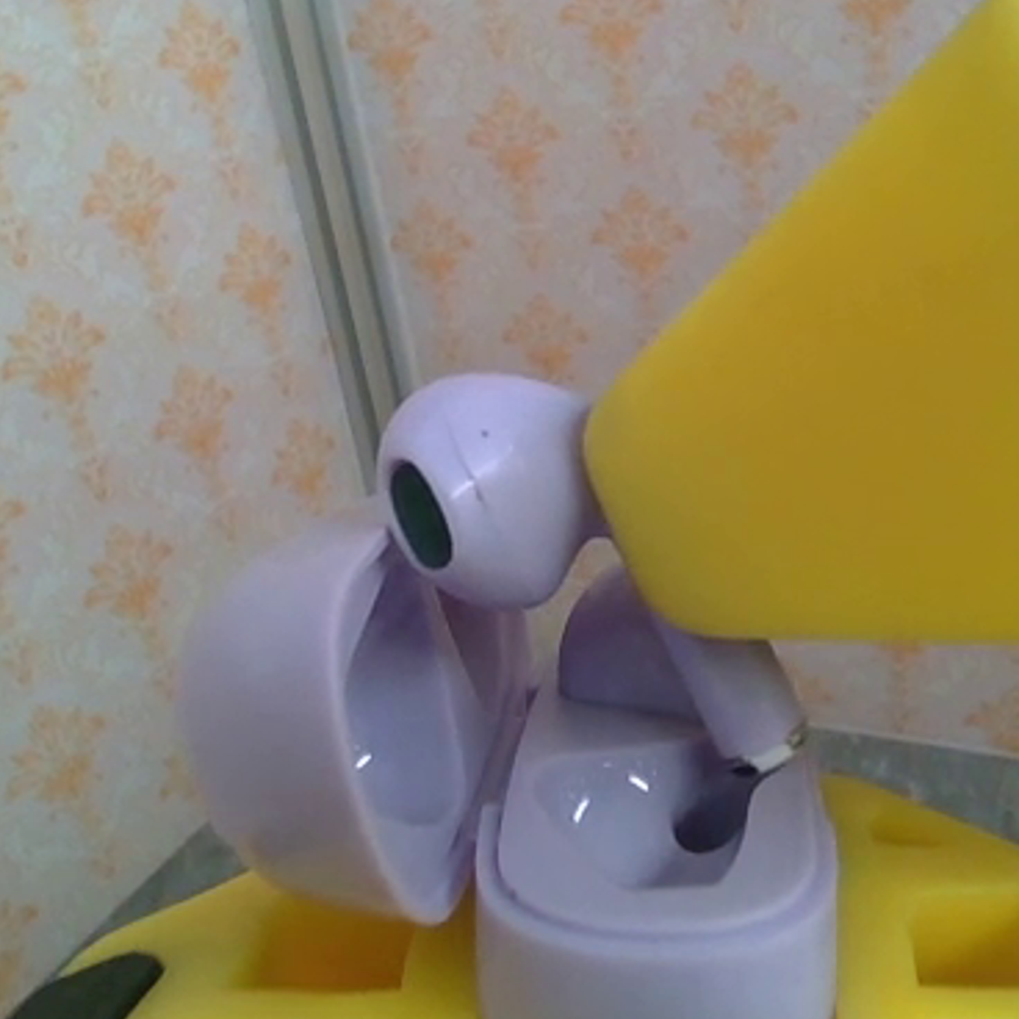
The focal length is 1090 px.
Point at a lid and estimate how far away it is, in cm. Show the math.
Pixel: (402, 740)
Opposite edges: (281, 884), (401, 556)
Apparent size = sqrt((401 - 281)**2 + (884 - 556)**2) = 349 px
True size ~ 1.9 cm
Depth = focal length * true size / apparent size = 1090 * 1.9 / 349 = 5.9 cm
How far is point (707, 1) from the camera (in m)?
0.559
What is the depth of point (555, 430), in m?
0.066
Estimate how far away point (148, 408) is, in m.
0.579
